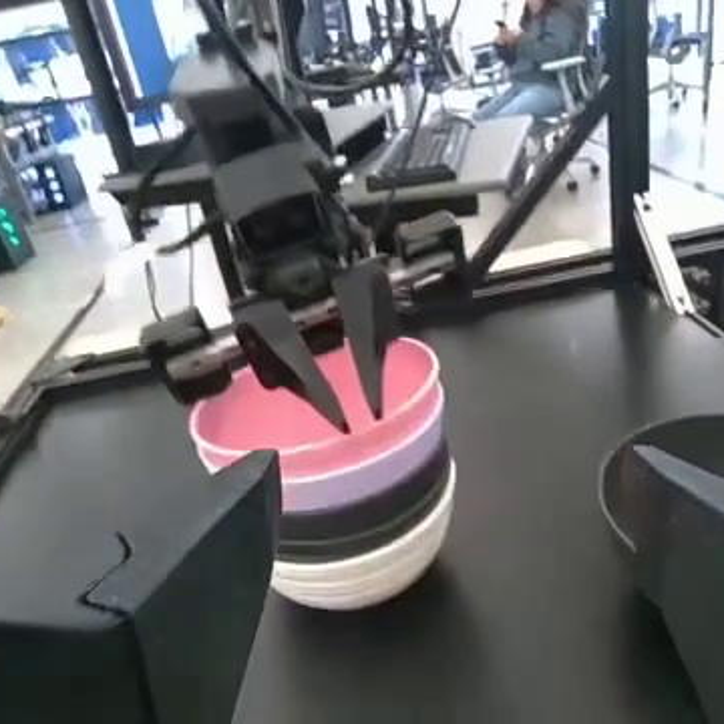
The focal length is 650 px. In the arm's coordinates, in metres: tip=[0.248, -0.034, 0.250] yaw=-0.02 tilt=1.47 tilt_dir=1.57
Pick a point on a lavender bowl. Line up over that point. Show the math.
Lavender bowl: at (383, 479)
Going straight down, the gripper lands: below the image
Offset right in the image ≈ -0.042 m
Offset up in the image ≈ 0.188 m
Image right, in the arm's axes = (cos(yaw), sin(yaw)) = (cos(-0.02), sin(-0.02)) = (1.000, -0.020)
Image up, in the arm's axes = (-sin(yaw), cos(yaw)) = (0.020, 1.000)
Move = offset right · image right + offset up · image up = -0.042 · (1.000, -0.020) + 0.188 · (0.020, 1.000) = (-0.038, 0.189) m
Target = tip + move = (0.248, -0.034) + (-0.038, 0.189) = (0.210, 0.155) m
Length of the move = √((-0.038)² + 0.189²) = 0.193 m
Lined up already (within 0.02 m)? 0.193 ≥ 0.02, so no
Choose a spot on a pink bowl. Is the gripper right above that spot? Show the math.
Pink bowl: at (276, 419)
Going straight down, the gripper lands: below the image
Offset right in the image ≈ -0.113 m
Offset up in the image ≈ 0.272 m
Image right, in the arm's axes = (cos(yaw), sin(yaw)) = (cos(-0.02), sin(-0.02)) = (1.000, -0.020)
Image up, in the arm's axes = (-sin(yaw), cos(yaw)) = (0.020, 1.000)
Move = offset right · image right + offset up · image up = -0.113 · (1.000, -0.020) + 0.272 · (0.020, 1.000) = (-0.108, 0.274) m
Target = tip + move = (0.248, -0.034) + (-0.108, 0.274) = (0.140, 0.240) m
Length of the move = √((-0.108)² + 0.274²) = 0.295 m
Lined up (within 0.02 m)? 0.295 ≥ 0.02, so no
